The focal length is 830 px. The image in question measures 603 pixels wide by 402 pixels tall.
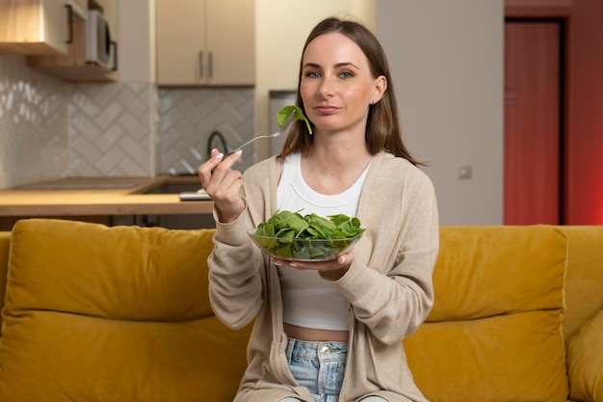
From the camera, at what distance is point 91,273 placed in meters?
2.19

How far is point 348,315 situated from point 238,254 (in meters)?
0.27

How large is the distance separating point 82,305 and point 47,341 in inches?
5.0

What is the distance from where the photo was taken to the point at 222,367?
213 cm

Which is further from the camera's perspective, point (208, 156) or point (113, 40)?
point (208, 156)

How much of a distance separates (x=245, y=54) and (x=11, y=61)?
2.25 meters

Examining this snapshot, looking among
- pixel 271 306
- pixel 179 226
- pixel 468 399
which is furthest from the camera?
pixel 179 226

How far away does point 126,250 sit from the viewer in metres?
2.21

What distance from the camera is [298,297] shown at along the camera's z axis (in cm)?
179

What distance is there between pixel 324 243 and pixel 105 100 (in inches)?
185

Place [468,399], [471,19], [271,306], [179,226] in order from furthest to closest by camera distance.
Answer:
1. [179,226]
2. [471,19]
3. [468,399]
4. [271,306]

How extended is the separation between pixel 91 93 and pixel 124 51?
1.28 ft

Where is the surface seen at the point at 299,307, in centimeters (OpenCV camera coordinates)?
(-1, 23, 179)

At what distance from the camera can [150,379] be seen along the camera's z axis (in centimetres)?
212

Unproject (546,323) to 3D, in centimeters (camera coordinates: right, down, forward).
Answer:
(65, 32, 219)

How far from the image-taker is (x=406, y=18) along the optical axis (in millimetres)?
4703

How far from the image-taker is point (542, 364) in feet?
7.09

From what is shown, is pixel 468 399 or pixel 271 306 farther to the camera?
pixel 468 399

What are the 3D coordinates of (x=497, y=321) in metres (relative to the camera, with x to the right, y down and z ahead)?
(0.52, 0.32, 2.20)

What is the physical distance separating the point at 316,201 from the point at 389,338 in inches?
13.4

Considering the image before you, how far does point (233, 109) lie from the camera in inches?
255

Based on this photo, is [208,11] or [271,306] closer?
[271,306]

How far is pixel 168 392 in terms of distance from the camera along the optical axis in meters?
2.11
